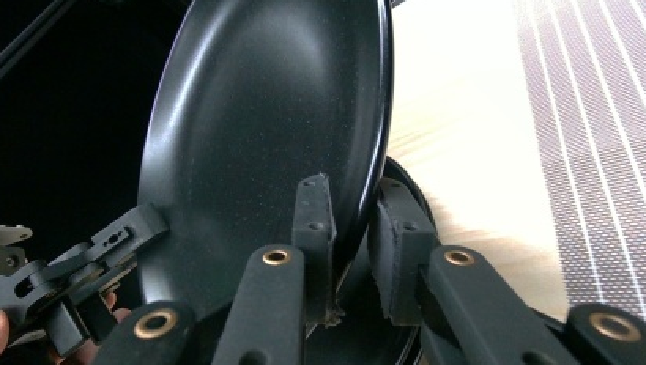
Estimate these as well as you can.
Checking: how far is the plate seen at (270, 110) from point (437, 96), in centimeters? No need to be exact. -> 17 centimeters
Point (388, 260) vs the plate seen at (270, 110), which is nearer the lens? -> point (388, 260)
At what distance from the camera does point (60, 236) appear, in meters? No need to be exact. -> 1.07 meters
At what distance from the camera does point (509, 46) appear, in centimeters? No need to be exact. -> 26 centimeters
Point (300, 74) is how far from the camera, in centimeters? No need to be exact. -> 17 centimeters
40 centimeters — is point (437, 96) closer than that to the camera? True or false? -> true
